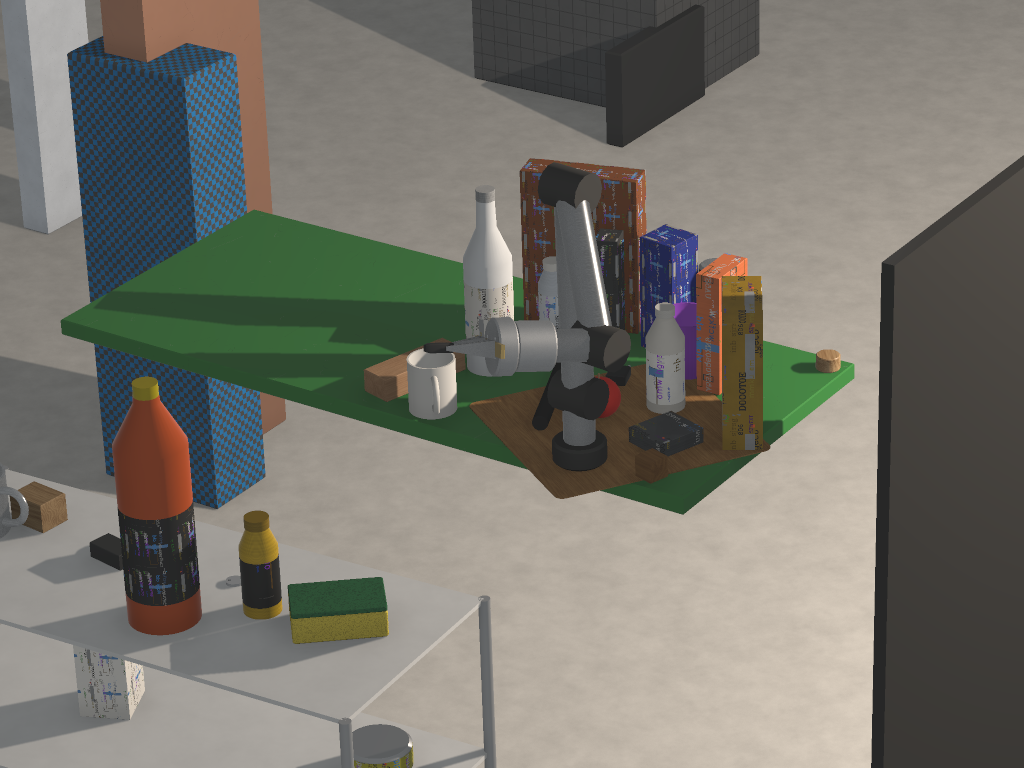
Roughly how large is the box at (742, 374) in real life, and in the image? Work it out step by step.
Real span ≈ 26.0 cm
Edges: (742, 276), (742, 449)
Span in pixels = 449 - 276 = 173 px
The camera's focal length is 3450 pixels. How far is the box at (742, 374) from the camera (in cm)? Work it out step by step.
Distance = focal length * real span / span in pixels = 3450 * 26.0 / 173 = 518.5 cm
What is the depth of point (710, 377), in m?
5.277
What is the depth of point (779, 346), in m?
5.431
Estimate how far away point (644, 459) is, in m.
5.032
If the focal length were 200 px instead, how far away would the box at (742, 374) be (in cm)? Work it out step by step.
Distance = focal length * real span / span in pixels = 200 * 26.0 / 173 = 30.1 cm
